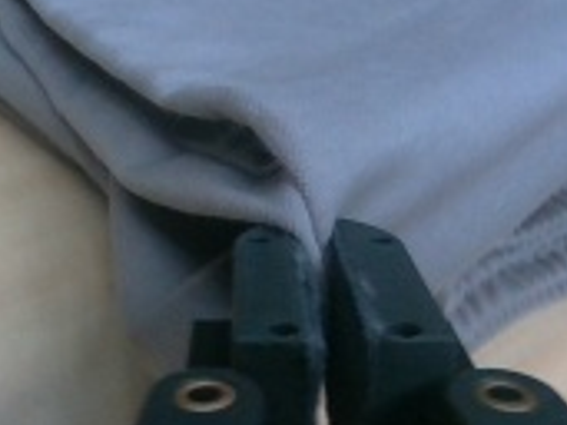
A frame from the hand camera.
Input: I need to know if the fabric located at 373,61 is closer than 40 cm to the camera. Answer yes or no.
Output: Yes
Input: Is the point at 127,353 set back farther from the camera than the point at 296,300? Answer yes or no.
Output: Yes
Input: How far back from the lens is the point at 34,197? (Unit: cm)
Output: Roughly 19.2 cm
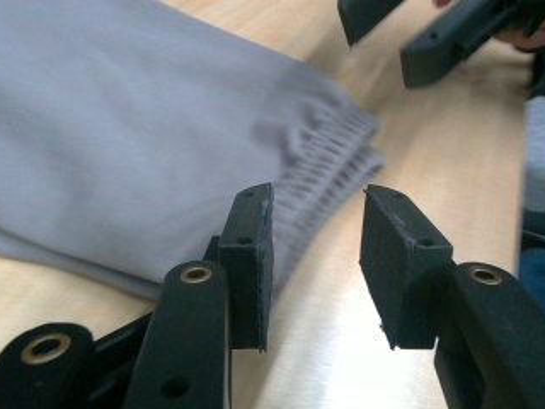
Input: I need to know if the point at 33,249 is closer than 30 cm to the camera. Answer yes or no.
Output: Yes
Input: Is the point at 397,104 set back farther from the camera than the point at 186,203? Answer yes or no.
Output: Yes
Input: How far back from the lens is the point at 31,17? (Unit: cm)
Output: Roughly 21.4 cm
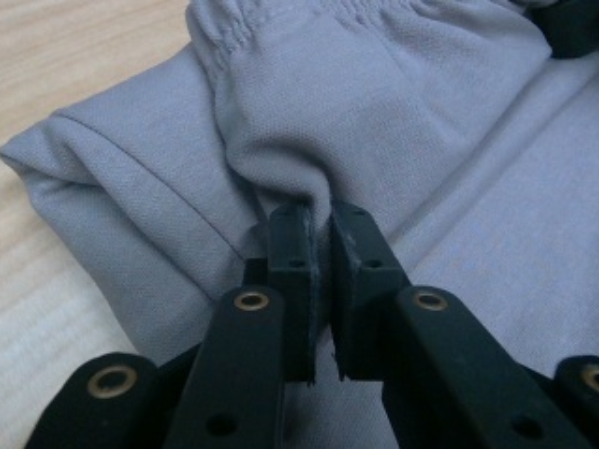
Input: I need to know if the point at 193,259 is closer than 4 cm to the camera. Answer yes or no.
Output: No
Input: Is the gathered elastic waistband located at 332,23 set back farther from the camera than the point at 362,292? Answer yes or no.
Output: Yes
Input: How far back from the lens is the point at 289,219? (Unit: cm)
Output: Roughly 9.0 cm
